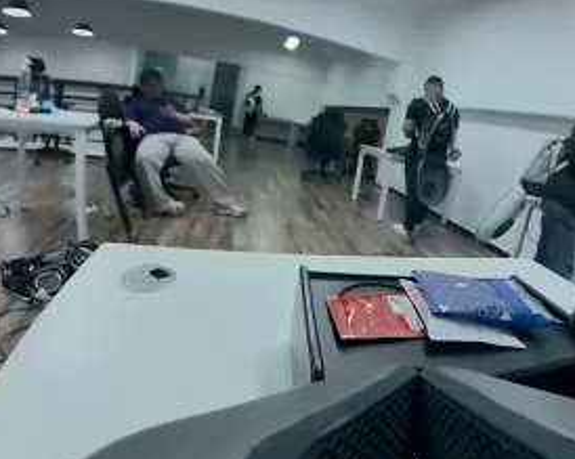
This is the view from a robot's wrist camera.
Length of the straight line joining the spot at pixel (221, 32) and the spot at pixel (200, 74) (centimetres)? I'd say 69.4 centimetres.
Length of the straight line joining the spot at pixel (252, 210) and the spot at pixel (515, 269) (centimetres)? I'd say 269.7 centimetres.
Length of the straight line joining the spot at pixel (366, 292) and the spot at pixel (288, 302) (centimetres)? I'd say 13.3 centimetres.
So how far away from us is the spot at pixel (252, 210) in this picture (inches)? That's 121.3 inches.
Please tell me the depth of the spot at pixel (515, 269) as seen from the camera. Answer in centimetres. 50.3 centimetres or so.
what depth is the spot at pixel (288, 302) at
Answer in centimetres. Somewhere near 37.8 centimetres.
